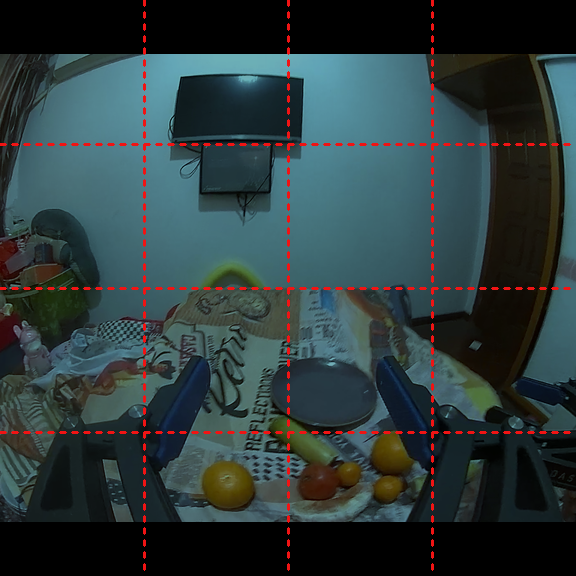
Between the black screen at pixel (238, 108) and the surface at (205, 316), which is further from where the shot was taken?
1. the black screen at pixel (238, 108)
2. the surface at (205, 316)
1

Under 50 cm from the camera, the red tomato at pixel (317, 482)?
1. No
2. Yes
2

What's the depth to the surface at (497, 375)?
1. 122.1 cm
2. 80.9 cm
1

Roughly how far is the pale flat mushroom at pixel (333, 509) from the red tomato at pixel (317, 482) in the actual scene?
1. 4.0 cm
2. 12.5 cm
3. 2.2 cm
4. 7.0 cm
1

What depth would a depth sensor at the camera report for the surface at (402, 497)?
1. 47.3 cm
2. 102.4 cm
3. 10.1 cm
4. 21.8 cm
4

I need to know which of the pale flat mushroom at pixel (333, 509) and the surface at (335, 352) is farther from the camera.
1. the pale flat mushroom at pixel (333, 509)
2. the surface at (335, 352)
2

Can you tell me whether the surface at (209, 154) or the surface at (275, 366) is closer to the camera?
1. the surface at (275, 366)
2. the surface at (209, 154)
1

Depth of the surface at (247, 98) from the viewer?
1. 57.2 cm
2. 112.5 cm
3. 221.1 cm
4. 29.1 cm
2

